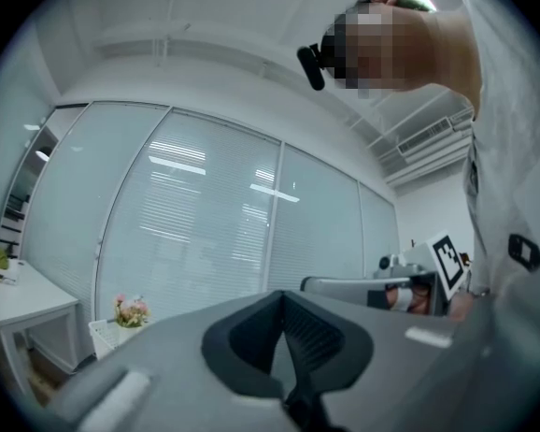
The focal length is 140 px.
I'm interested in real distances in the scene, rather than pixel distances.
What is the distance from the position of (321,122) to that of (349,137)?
54.6cm

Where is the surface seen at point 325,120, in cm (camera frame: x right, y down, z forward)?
(77.7, -137.7, 171.5)

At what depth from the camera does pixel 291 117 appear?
4.780 feet

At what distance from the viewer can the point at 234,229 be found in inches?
36.52

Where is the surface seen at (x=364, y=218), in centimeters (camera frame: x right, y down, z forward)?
(108.6, 1.9, 142.5)

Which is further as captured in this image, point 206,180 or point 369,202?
point 369,202

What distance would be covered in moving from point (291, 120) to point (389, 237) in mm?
1955

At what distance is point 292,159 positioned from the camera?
128.0 cm

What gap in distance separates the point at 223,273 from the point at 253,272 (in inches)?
7.65

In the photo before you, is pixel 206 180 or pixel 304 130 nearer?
pixel 206 180

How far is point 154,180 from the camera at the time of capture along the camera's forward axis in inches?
31.88

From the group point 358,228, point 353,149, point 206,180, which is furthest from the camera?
point 353,149

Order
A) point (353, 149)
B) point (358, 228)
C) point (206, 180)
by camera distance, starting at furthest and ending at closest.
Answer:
point (353, 149)
point (358, 228)
point (206, 180)

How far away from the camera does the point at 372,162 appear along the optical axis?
1.90 meters

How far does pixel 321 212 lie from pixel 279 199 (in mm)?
415

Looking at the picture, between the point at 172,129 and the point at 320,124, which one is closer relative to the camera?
the point at 172,129

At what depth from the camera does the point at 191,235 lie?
819mm

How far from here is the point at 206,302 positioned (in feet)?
2.40

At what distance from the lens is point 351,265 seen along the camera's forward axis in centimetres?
118.1

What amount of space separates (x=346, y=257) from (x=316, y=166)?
944mm

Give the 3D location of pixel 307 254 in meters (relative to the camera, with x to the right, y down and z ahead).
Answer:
(0.297, 0.304, 1.054)

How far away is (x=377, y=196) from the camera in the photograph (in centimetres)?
166.7

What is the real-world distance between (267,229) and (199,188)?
0.56m
